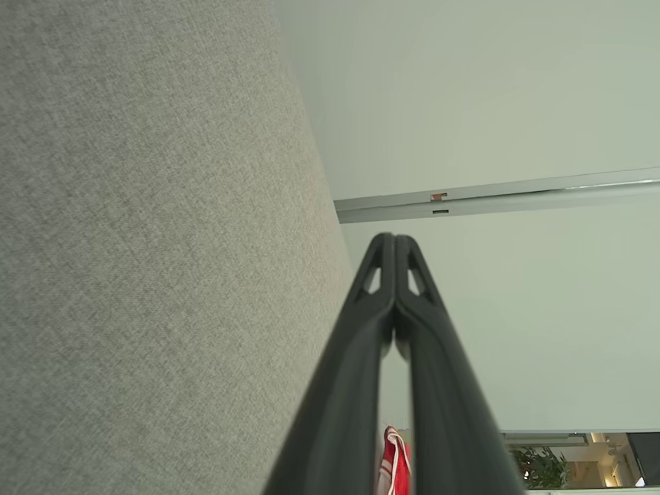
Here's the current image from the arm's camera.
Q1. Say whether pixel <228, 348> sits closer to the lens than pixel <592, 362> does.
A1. yes

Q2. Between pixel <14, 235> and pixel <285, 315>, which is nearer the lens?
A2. pixel <14, 235>

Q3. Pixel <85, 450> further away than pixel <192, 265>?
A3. no

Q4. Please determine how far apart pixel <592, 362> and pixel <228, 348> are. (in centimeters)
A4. 104.4 cm

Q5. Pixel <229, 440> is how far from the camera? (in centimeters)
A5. 22.4 cm

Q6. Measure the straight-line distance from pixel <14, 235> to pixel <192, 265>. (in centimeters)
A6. 8.1 cm

